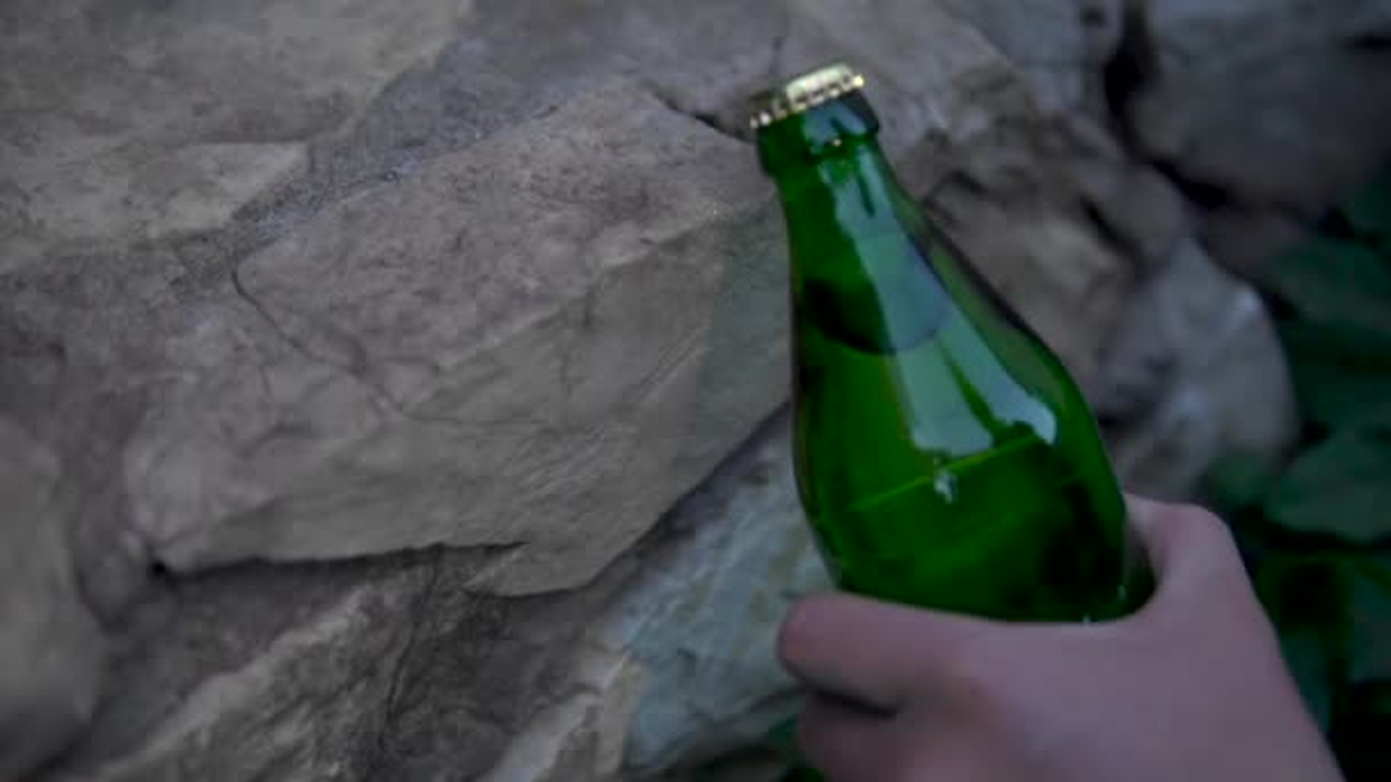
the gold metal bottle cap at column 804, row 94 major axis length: 30 millimeters
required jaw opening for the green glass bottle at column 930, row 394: 72 millimeters
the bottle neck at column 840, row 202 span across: 31 millimeters
